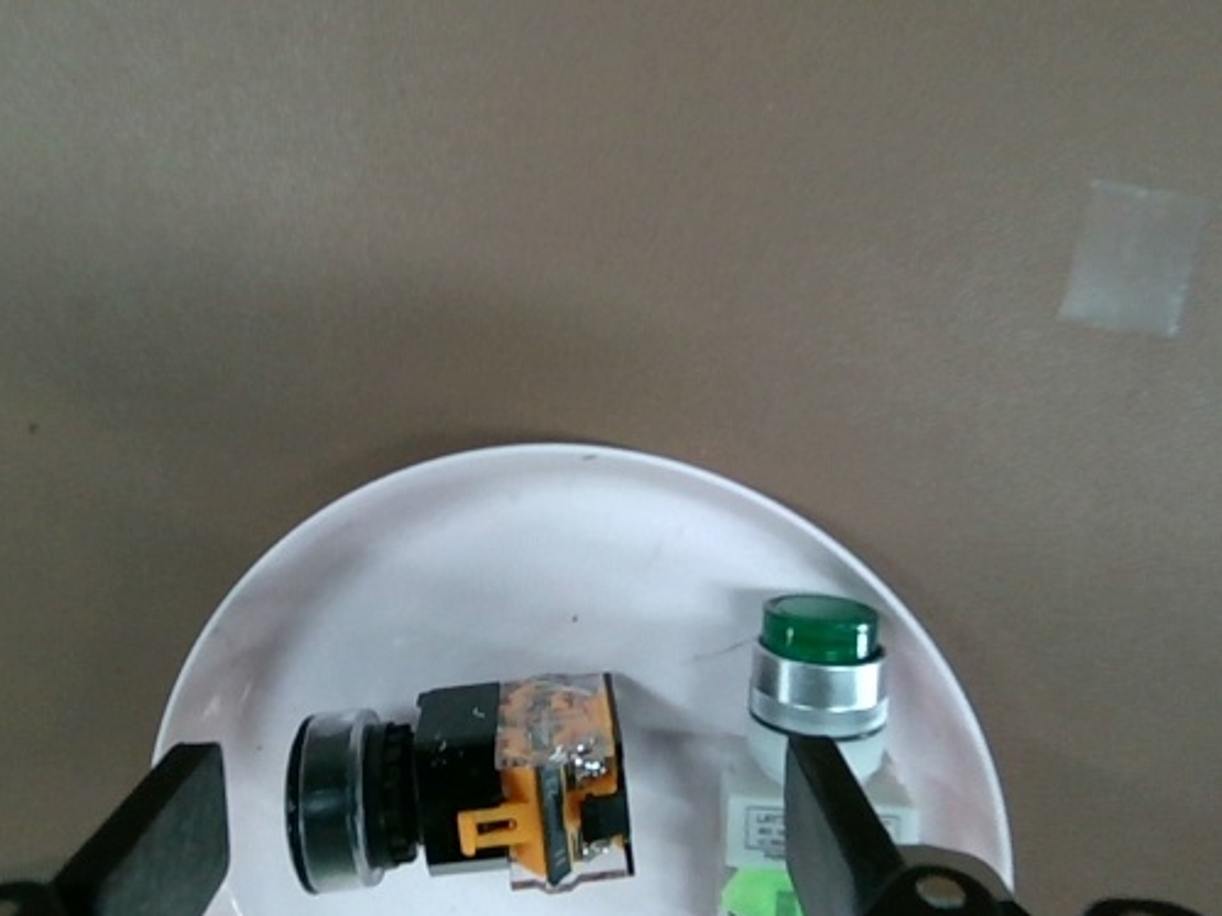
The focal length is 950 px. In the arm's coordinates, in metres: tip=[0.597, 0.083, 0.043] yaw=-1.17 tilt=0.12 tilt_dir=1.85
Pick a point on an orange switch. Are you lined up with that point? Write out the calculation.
Orange switch: pixel (515, 780)
Where the gripper would land: (550, 666)
Error right in the image ~ -0.004 m
Error up in the image ~ -0.014 m
Image right, in the arm's axes = (cos(yaw), sin(yaw)) = (cos(-1.17), sin(-1.17)) = (0.390, -0.921)
Image up, in the arm's axes = (-sin(yaw), cos(yaw)) = (0.921, 0.390)
Move = error right * image right + error up * image up = -0.004 * (0.390, -0.921) + (-0.014) * (0.921, 0.390) = (-0.014, -0.002) m
Target = tip + move = (0.597, 0.083) + (-0.014, -0.002) = (0.583, 0.081) m
Distance to move = sqrt((-0.014)**2 + (-0.002)**2) = 0.014 m
Lined up (within 0.02 m)? 0.014 < 0.02, so yes
